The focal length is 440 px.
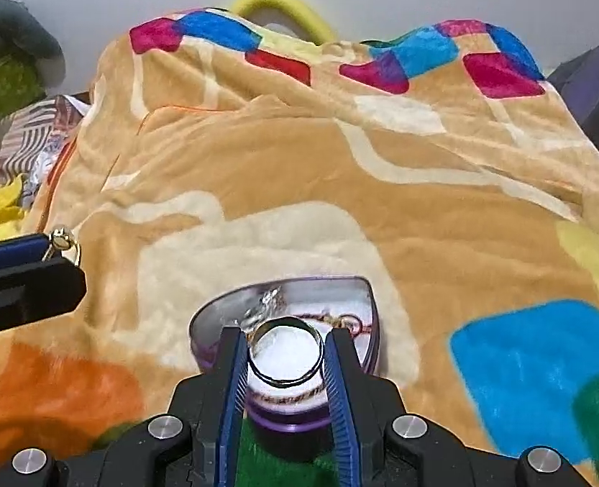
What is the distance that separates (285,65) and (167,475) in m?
0.679

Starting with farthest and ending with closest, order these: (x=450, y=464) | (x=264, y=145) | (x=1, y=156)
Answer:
1. (x=1, y=156)
2. (x=264, y=145)
3. (x=450, y=464)

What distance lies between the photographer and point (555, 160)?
478mm

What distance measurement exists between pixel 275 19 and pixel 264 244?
50.66 inches

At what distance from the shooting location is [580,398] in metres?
0.187

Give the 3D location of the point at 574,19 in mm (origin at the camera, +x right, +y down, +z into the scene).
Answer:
(964, -762, 1175)

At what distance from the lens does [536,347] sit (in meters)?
0.218

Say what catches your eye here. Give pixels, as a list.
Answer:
- plain silver ring [285,352]

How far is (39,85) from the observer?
1.608m

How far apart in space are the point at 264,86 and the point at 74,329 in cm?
43.6

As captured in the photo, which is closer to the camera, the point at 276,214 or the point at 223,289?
the point at 223,289

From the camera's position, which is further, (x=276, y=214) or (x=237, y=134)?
(x=237, y=134)

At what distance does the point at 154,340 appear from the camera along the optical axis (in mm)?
268

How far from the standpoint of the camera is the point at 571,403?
0.612 ft

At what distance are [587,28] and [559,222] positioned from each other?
1.416m

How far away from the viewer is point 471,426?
190 millimetres

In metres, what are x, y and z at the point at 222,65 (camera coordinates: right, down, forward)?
(-0.111, -0.260, 0.608)

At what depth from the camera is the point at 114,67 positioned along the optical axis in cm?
66.2
